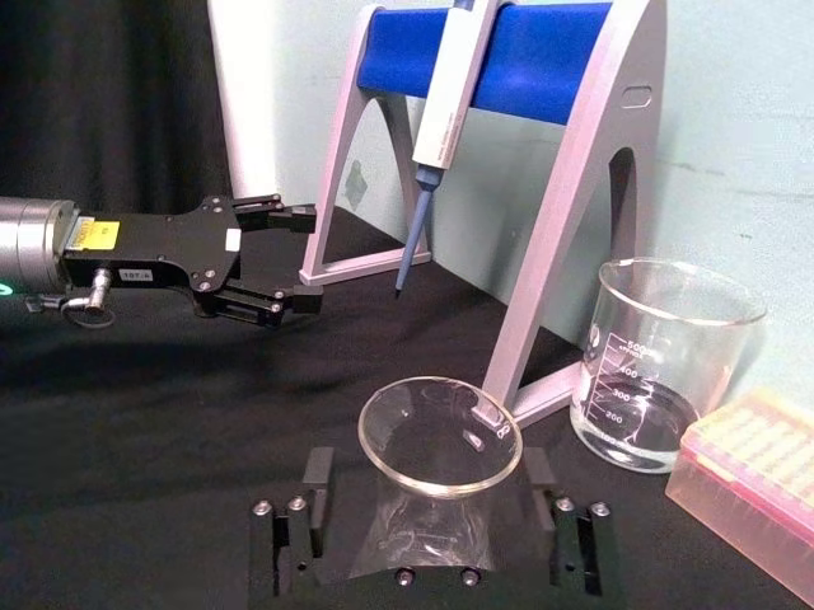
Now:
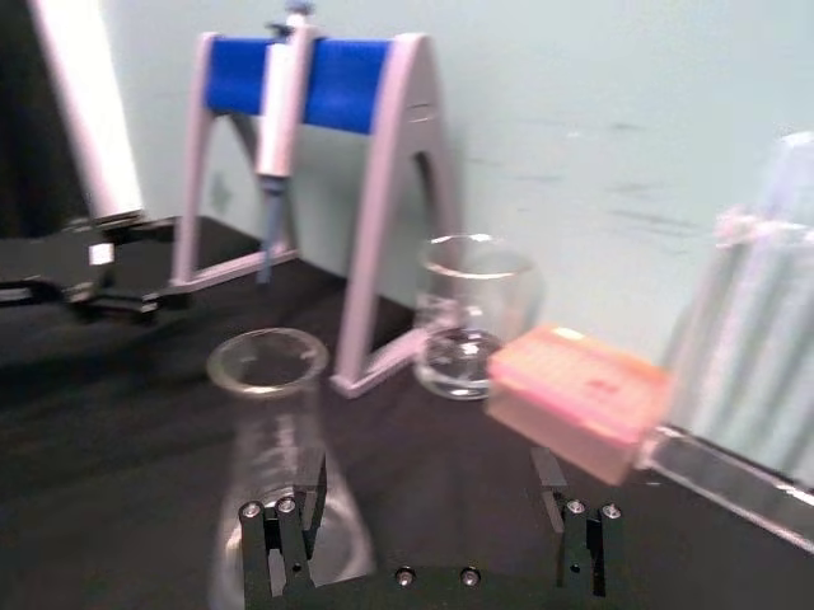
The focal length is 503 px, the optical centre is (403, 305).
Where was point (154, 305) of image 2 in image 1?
[283, 304]
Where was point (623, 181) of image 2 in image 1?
out of view
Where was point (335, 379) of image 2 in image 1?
[471, 415]
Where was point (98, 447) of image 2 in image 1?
[203, 454]
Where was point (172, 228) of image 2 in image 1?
[310, 217]
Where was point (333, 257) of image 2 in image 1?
[475, 266]
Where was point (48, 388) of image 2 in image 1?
[165, 374]
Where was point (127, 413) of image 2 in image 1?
[238, 418]
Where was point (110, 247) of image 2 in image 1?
[239, 232]
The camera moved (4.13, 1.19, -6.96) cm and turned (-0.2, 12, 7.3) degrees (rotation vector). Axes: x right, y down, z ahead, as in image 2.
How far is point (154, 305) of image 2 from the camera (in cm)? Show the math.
Match in image 1: (283, 304)
Lens distortion: small
Corrected for the turn = (283, 304) rotated by (0.2, -12, -7.3) degrees = (165, 326)
Disparity in y = 326 - 305 = 21 px
Pixels from centre = 326 - 305 = 21 px
Depth = (focal length * move down - pixels from centre * move ahead) / disparity = (503 * 1.19 - 21 * (-6.96)) / 21 = (598.57 - (-146.16)) / 21 = 744.73 / 21 = 35.5 cm
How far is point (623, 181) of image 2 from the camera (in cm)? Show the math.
Match in image 1: out of view, so can't triangulate
Depth by eye ≈ 36.7 cm
